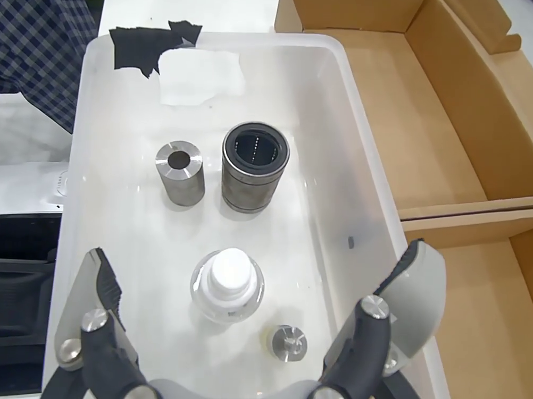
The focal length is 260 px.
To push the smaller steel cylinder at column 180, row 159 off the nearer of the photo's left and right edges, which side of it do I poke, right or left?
Right.
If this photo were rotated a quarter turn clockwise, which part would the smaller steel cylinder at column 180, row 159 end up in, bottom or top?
Top.
